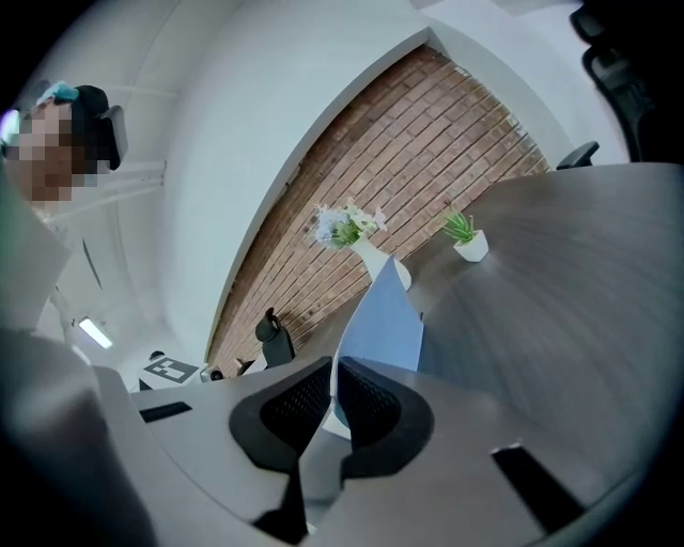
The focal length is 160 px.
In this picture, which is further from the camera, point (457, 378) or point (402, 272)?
point (402, 272)

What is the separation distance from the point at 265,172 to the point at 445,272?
2.706 ft

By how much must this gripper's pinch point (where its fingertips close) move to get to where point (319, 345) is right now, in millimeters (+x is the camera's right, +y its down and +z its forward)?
(-74, 232, 553)

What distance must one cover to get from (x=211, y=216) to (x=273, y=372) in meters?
1.198

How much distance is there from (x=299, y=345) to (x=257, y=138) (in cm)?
136.9

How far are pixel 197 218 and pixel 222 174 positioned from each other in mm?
446

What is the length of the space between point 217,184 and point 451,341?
122.8 centimetres

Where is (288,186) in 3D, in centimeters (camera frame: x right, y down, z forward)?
(-26.6, -49.6, 77.4)

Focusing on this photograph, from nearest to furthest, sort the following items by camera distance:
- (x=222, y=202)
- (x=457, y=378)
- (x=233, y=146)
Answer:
(x=457, y=378) < (x=233, y=146) < (x=222, y=202)

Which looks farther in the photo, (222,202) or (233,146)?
(222,202)

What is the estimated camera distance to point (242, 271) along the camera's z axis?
3.729 ft

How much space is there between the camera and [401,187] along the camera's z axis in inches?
24.18

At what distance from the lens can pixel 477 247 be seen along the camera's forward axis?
26.2 cm

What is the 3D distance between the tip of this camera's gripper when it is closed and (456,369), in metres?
0.171

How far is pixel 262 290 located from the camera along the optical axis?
113.0 cm

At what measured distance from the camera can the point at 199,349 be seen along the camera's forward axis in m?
2.079

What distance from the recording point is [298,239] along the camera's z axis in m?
0.875

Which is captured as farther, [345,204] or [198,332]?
[198,332]

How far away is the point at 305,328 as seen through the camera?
3.676 ft

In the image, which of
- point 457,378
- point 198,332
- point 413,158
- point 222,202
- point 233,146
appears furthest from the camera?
point 198,332

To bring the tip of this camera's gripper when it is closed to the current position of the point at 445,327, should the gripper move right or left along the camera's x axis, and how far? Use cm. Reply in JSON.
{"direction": "right", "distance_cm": 18.2}

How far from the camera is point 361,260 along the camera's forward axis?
0.799 metres

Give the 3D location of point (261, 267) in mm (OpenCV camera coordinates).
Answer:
(-527, -79, 1049)

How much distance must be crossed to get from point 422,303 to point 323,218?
309mm

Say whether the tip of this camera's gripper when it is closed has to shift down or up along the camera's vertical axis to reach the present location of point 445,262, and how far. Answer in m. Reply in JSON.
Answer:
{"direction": "up", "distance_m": 0.099}

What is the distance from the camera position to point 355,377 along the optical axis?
0.279 feet

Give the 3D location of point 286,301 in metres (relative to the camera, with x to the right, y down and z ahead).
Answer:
(-0.353, 0.158, 1.085)
